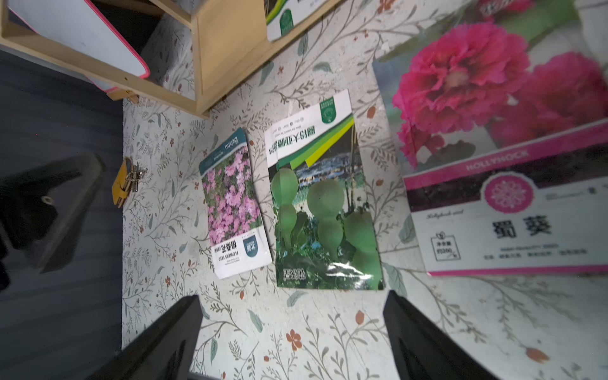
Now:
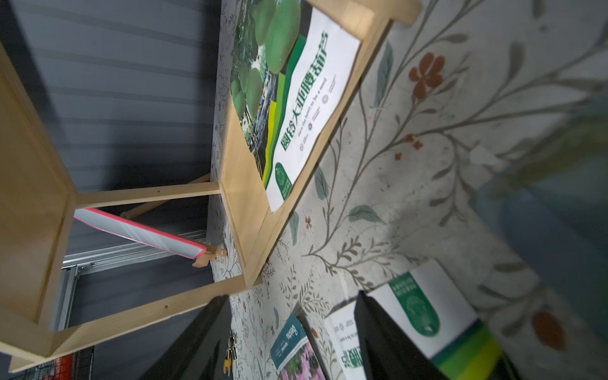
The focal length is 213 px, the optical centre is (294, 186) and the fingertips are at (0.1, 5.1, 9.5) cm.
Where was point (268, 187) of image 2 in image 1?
[270, 24]
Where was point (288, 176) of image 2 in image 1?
[293, 20]
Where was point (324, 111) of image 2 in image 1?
out of view
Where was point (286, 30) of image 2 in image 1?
out of view
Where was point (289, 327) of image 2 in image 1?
[231, 139]
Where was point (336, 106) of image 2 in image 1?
out of view
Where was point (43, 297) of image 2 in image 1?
out of view
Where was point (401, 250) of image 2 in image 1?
[334, 86]
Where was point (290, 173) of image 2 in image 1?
[294, 19]
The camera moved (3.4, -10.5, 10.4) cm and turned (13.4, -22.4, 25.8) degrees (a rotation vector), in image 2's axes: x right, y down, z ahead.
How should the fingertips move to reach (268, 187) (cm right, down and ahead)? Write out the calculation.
Match in image 1: (270, 24)
Lens distortion: small, but non-square pixels can throw off triangulation
Depth ≈ 17.6 cm
Right of the camera = (x - centre x) * depth / focal length = (268 - 294) * 17.6 / 213 = -2.1 cm
Down from the camera = (y - centre y) * depth / focal length = (187 - 186) * 17.6 / 213 = 0.1 cm
Offset = (right, down, depth) - fingertips = (-2.1, 0.1, 17.6) - (0.1, 5.1, 9.5) = (-2.2, -5.0, 8.1) cm
Is that point where the fingertips would close? no
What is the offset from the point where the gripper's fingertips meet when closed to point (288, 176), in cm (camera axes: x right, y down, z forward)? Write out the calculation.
Match in image 1: (293, 20)
Lens distortion: small, but non-square pixels can throw off triangulation
Depth ≈ 14.9 cm
Right of the camera = (x - centre x) * depth / focal length = (288 - 294) * 14.9 / 213 = -0.4 cm
Down from the camera = (y - centre y) * depth / focal length = (176 - 186) * 14.9 / 213 = -0.7 cm
Offset = (right, down, depth) - fingertips = (-0.4, -0.7, 14.9) - (0.1, 5.1, 9.5) = (-0.5, -5.8, 5.4) cm
Is that point where the fingertips would close? no
